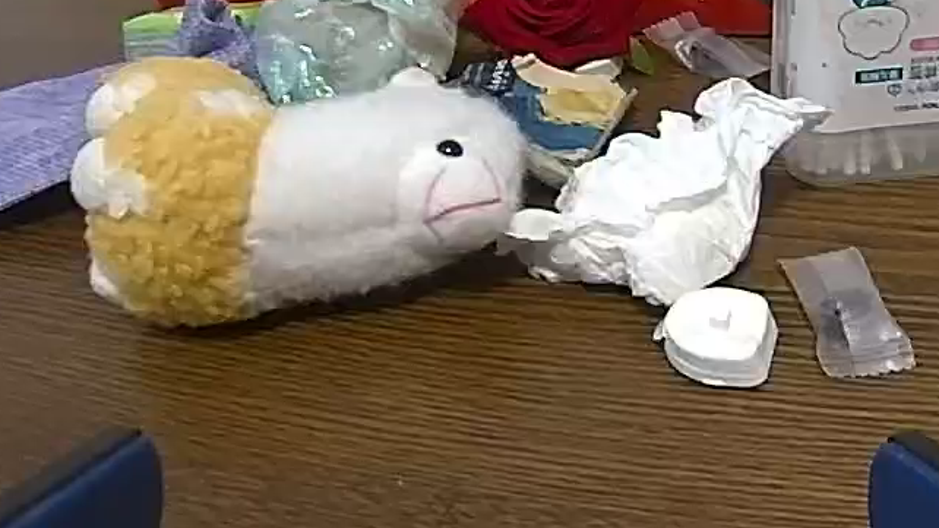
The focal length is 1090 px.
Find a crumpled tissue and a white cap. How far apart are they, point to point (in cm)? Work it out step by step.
Crumpled tissue: at (672, 204), depth ≈ 27.5 cm
White cap: at (718, 338), depth ≈ 25.6 cm
Offset in the image plane ≈ 3.3 cm
Depth offset = 27.5 − 25.6 = 1.9 cm
Distance = √(offset in the image plane² + depth offset²) = √(3.3² + 1.9²) = 3.8 cm
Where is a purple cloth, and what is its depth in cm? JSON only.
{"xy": [6, 152], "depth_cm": 35.2}
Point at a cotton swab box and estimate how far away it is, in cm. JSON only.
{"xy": [884, 35], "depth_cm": 30.0}
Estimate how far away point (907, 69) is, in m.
0.305
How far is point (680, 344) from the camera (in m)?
0.256
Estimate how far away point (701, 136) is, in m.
0.292
